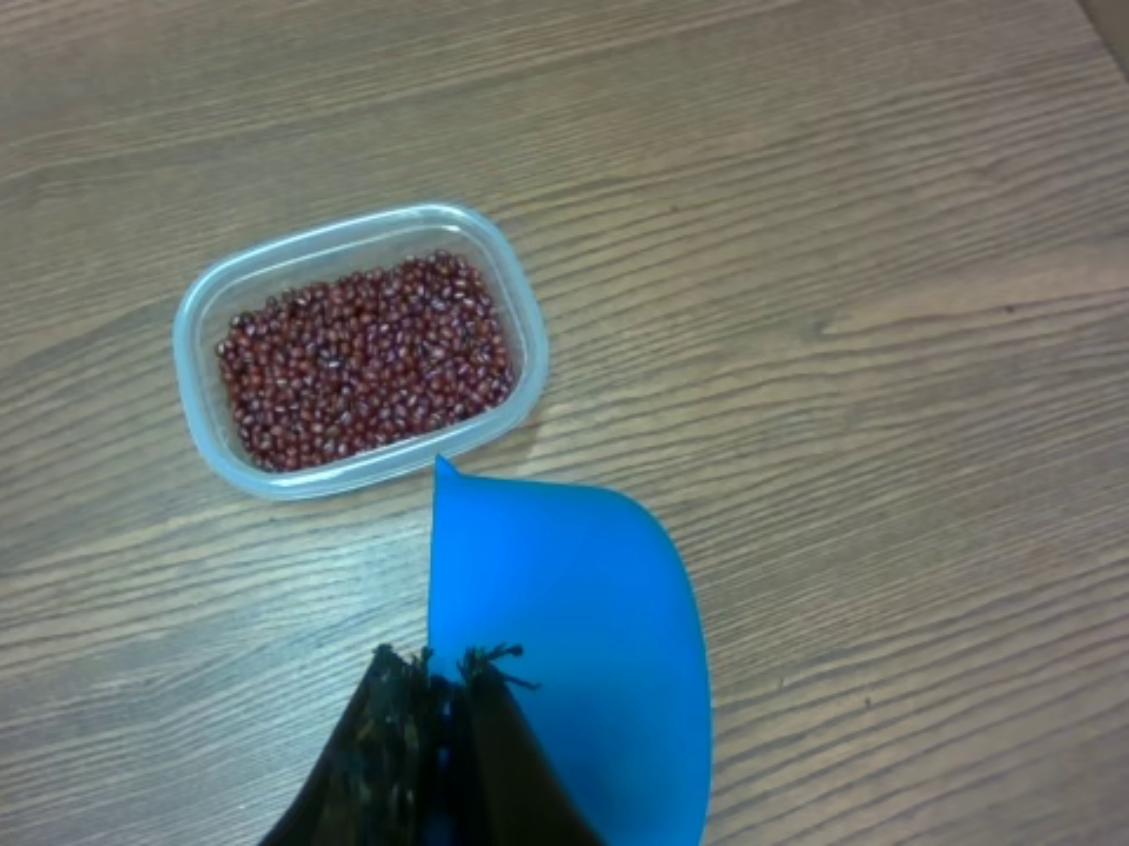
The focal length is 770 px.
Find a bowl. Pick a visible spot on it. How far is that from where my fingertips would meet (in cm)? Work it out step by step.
Where the fingertips would meet: at (452, 698), depth ~ 9.5 cm
Bowl: at (349, 245), depth ~ 35.9 cm
Forward = object depth - fingertip depth = 35.9 - 9.5 = 26.4 cm
Right of the fingertips ~ -4.9 cm
Down from the fingertips ~ -11.6 cm
Distance = sqrt(forward**2 + right**2 + down**2) = sqrt(26.4**2 + (-4.9)**2 + (-11.6)**2) = 29.2 cm
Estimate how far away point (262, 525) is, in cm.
38.8
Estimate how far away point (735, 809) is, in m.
0.36
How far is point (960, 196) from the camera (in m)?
0.45
